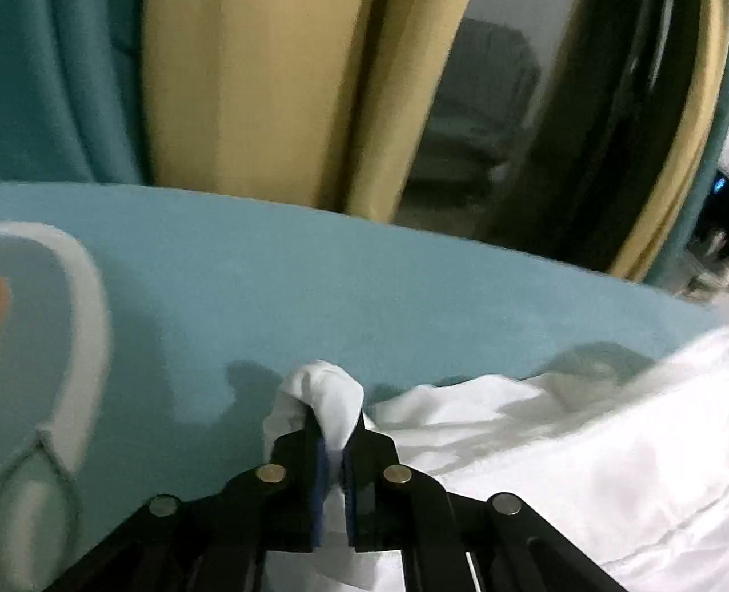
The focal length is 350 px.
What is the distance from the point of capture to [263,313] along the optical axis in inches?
6.89

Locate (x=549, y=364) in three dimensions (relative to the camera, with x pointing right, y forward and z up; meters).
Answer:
(0.121, 0.204, -0.042)

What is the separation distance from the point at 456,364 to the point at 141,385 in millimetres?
156

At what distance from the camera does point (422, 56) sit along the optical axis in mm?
212

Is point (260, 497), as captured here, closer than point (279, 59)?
Yes

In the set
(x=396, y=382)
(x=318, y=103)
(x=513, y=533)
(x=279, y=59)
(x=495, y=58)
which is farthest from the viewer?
(x=495, y=58)

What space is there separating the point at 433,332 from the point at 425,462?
0.275 ft

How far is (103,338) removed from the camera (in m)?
0.13

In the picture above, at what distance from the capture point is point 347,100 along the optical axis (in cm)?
25.4

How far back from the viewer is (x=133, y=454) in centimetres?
10.3

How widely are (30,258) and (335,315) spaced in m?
0.20

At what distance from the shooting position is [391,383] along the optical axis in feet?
0.54

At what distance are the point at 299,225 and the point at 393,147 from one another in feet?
0.33

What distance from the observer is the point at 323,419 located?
0.10 meters

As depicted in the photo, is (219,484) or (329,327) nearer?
(219,484)

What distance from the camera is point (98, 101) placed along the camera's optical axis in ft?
0.59

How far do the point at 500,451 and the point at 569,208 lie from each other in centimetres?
107.0

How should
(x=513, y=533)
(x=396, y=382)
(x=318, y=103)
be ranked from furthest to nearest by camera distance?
1. (x=318, y=103)
2. (x=396, y=382)
3. (x=513, y=533)

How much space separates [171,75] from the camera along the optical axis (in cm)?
20.1

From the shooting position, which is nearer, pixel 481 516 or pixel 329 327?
pixel 481 516

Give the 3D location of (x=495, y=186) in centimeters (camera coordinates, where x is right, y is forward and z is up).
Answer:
(45.1, 111.3, 37.3)

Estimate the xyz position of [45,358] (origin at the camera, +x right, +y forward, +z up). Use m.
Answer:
(-0.148, 0.113, -0.027)
